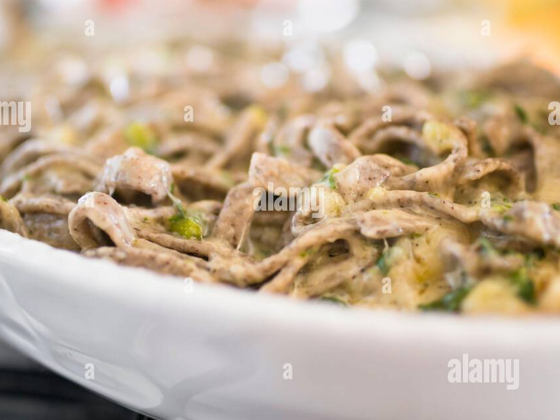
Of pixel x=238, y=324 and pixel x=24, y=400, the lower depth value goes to pixel x=238, y=324.
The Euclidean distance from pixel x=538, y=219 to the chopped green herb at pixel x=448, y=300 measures 3.6 cm.
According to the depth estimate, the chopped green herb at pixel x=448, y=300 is 27.1 cm from the camera.
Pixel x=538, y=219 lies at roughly 27.1 cm from the camera.
